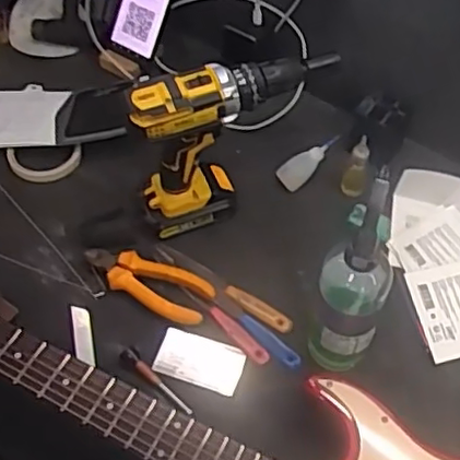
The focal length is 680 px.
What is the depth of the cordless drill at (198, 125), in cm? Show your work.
Opposite edges: (337, 54), (158, 237)
True span across the view: about 28.5 cm
Span in the image = sqrt((337 - 158)^2 + (237 - 54)^2) = 256 px
Distance = focal length * true span / span in the image = 680 * 28.5 / 256 = 75.7 cm
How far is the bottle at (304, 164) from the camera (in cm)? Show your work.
Opposite edges: (282, 185), (339, 135)
True span across the view: about 9.4 cm
Span in the image = sqrt((339 - 282)^2 + (185 - 135)^2) = 76 px
Distance = focal length * true span / span in the image = 680 * 9.4 / 76 = 84.1 cm
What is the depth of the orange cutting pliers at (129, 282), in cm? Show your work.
Opposite edges: (85, 256), (202, 315)
True span across the view: about 14.3 cm
Span in the image = sqrt((202 - 85)^2 + (315 - 256)^2) = 131 px
Distance = focal length * true span / span in the image = 680 * 14.3 / 131 = 74.2 cm
